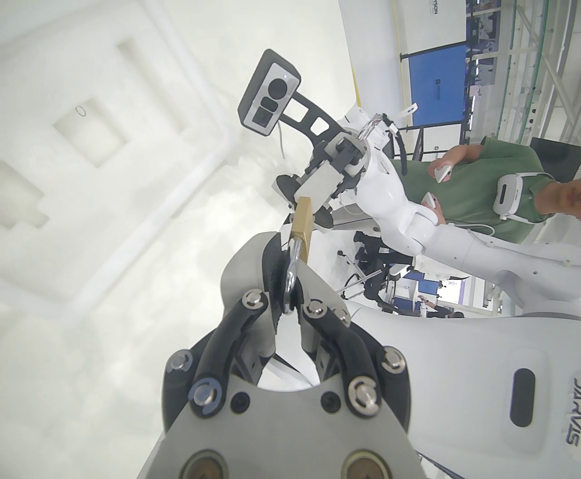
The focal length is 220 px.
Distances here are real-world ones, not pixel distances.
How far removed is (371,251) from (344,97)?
2141 millimetres

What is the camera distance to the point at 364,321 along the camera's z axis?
0.43 metres

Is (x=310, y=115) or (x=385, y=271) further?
(x=385, y=271)

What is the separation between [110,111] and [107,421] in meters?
0.37

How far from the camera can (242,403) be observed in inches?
2.41

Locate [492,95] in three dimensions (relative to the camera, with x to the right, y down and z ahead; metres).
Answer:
(3.773, -2.708, 3.560)

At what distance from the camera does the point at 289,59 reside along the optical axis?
1.429 feet

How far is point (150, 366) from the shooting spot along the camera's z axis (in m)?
0.30

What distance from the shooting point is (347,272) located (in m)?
2.75

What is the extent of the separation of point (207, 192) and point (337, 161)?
23.2cm

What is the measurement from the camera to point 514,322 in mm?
294

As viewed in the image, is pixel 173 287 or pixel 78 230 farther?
pixel 173 287

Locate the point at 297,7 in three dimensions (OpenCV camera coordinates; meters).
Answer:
(0.028, -0.502, 0.425)

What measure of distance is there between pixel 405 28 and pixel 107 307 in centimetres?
375.1

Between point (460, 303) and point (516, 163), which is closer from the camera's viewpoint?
point (516, 163)

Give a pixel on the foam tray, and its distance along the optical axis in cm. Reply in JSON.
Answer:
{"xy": [136, 150], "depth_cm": 22.3}

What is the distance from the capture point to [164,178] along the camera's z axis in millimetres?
249

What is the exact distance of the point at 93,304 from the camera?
9.37 inches
